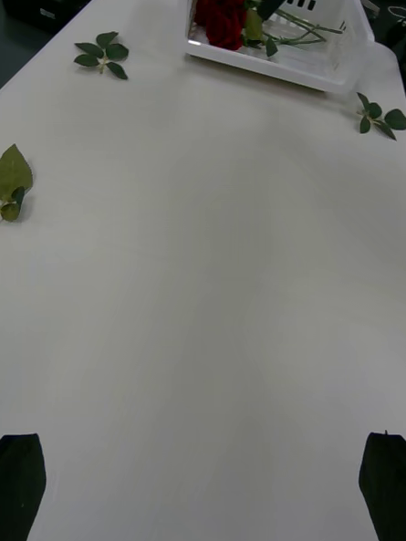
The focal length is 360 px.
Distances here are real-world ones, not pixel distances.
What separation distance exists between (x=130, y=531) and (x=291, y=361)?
0.223 m

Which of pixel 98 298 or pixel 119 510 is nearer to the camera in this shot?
pixel 119 510

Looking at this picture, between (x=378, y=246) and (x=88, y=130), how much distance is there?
46.5 centimetres

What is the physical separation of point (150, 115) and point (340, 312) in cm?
42.1

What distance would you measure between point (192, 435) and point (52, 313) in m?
0.188

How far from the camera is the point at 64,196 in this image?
0.455 metres

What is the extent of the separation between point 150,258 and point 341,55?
0.639 m

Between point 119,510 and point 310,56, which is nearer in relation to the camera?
point 119,510

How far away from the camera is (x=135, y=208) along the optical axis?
0.470m

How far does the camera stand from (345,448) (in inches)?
14.30

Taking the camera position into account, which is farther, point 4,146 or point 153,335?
point 4,146

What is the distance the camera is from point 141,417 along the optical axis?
0.339 m

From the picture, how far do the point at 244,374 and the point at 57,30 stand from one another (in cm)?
229.6

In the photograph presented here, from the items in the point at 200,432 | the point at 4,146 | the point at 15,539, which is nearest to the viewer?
the point at 15,539

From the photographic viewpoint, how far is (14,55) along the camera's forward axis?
1835 millimetres

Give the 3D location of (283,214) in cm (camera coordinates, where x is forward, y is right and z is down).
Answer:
(52.3, 11.7, -8.2)

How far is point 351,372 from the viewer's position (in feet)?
1.346

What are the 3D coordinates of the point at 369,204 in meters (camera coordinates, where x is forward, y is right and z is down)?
(0.578, 0.270, -0.107)

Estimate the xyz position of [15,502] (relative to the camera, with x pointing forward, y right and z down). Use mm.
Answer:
(84, -44, 55)

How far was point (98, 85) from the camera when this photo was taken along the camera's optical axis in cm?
59.3

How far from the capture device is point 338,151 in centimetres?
63.9

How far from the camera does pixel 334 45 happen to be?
780mm

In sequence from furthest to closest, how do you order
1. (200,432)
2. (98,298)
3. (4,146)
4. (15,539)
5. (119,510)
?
(4,146), (98,298), (200,432), (119,510), (15,539)
